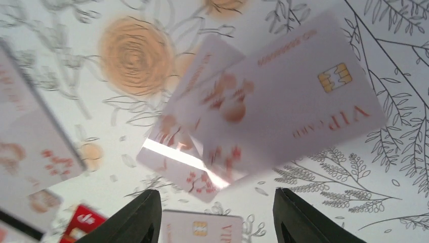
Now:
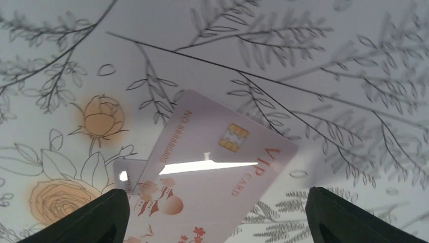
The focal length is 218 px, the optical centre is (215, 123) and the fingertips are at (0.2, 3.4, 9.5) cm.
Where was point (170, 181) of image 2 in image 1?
[250, 86]
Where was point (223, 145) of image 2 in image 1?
[321, 79]
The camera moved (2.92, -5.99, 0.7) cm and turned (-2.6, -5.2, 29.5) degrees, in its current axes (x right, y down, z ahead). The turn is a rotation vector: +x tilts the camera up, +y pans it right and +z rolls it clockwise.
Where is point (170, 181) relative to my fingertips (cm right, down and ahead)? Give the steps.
Same point in image 1: (250, 86)
Lens distortion: small
Without the rotation = (250, 86) rotated by (2.6, 5.2, -29.5) degrees = (244, 58)
Disparity in y = 58 - 181 = -123 px
Pixels from centre = 58 - 123 = -65 px
Depth = (focal length * move down - pixels from centre * move ahead) / disparity = (218 * (-5.99) - (-65) * 0.7) / (-123) = (-1305.82 - (-45.5)) / (-123) = -1260.32 / (-123) = 10.2 cm
Right of the camera = (x - centre x) * depth / focal length = (170 - 215) * 10.2 / 218 = -2.1 cm
Down from the camera = (y - centre y) * depth / focal length = (181 - 123) * 10.2 / 218 = 2.7 cm
Offset = (right, down, depth) - fingertips = (-2.1, 2.7, 10.2) - (0.2, 3.4, 9.5) = (-2.3, -0.7, 0.7) cm
Between the fingers? maybe
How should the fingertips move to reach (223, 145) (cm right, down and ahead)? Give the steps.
Same point in image 1: (321, 79)
Lens distortion: small
Without the rotation = (321, 79) rotated by (2.6, 5.2, -29.5) degrees = (307, 12)
Disparity in y = 12 - 145 = -133 px
Pixels from centre = 12 - 123 = -111 px
Depth = (focal length * move down - pixels from centre * move ahead) / disparity = (218 * (-5.99) - (-111) * 0.7) / (-133) = (-1305.82 - (-77.7)) / (-133) = -1228.12 / (-133) = 9.2 cm
Right of the camera = (x - centre x) * depth / focal length = (223 - 215) * 9.2 / 218 = 0.3 cm
Down from the camera = (y - centre y) * depth / focal length = (145 - 123) * 9.2 / 218 = 0.9 cm
Offset = (right, down, depth) - fingertips = (0.3, 0.9, 9.2) - (0.2, 3.4, 9.5) = (0.1, -2.5, -0.3) cm
Between the fingers? no
